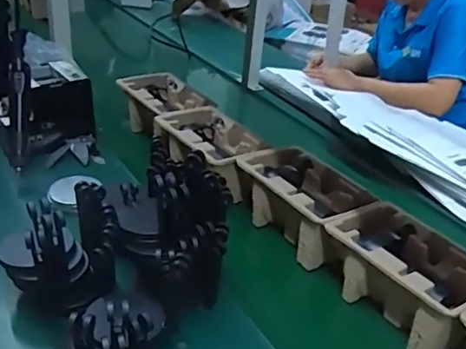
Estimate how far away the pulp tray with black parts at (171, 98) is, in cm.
117.6
